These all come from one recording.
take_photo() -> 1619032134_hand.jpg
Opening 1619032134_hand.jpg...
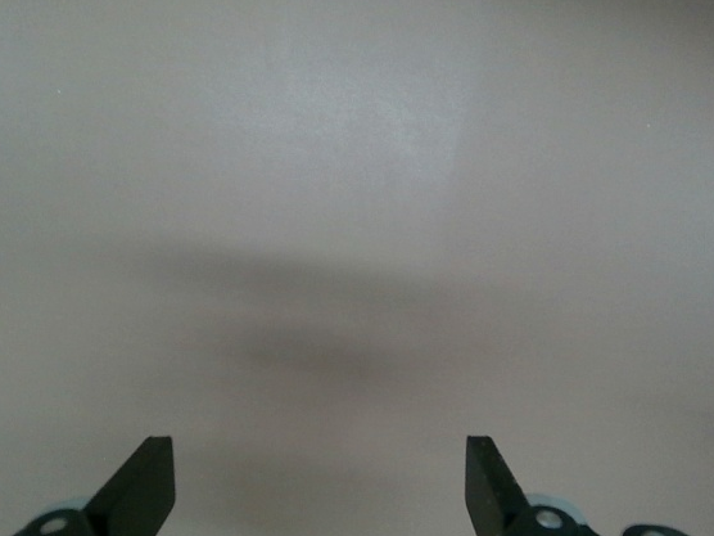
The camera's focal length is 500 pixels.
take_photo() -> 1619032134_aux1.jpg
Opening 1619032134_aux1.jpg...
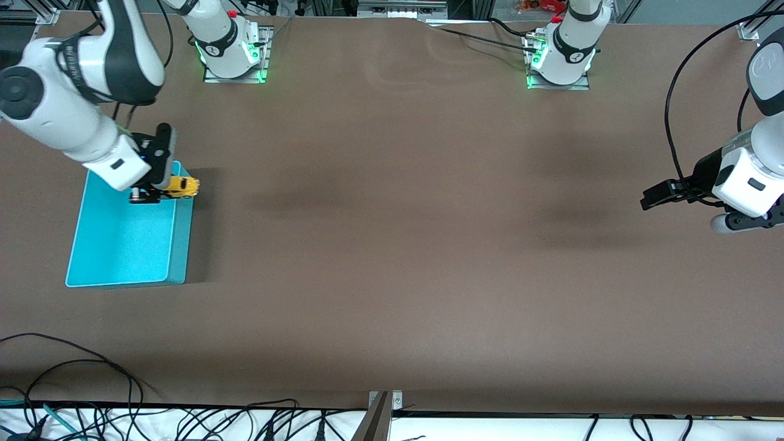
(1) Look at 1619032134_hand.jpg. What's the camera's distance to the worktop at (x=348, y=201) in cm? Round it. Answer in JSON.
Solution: {"estimate_cm": 49}
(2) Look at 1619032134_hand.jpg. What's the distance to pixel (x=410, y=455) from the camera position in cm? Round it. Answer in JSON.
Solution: {"estimate_cm": 54}
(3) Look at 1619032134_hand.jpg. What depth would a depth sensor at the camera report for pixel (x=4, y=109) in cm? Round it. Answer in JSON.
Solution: {"estimate_cm": 46}
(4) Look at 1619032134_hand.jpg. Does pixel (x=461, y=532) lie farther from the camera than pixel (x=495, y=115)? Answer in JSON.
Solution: {"estimate": true}
